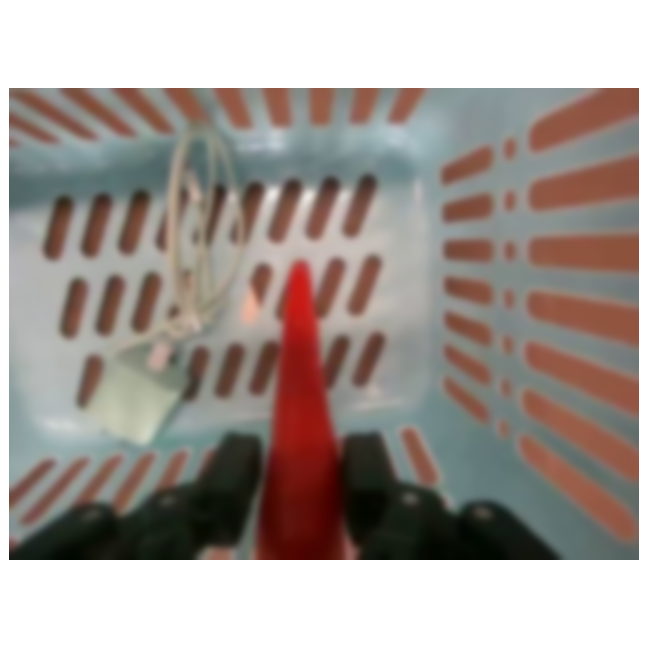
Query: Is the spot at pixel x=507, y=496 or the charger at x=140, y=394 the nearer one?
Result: the spot at pixel x=507, y=496
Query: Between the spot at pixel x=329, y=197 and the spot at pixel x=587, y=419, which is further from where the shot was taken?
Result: the spot at pixel x=329, y=197
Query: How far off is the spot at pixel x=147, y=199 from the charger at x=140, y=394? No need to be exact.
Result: approximately 112 millimeters
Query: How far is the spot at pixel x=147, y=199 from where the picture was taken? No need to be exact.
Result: approximately 225 millimeters
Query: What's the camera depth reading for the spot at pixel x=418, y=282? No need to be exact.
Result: approximately 234 millimeters
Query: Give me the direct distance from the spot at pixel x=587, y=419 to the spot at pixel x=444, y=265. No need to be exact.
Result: approximately 114 millimeters
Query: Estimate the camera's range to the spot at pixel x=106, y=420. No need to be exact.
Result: approximately 220 millimeters
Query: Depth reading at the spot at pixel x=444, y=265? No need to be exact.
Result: approximately 213 millimeters
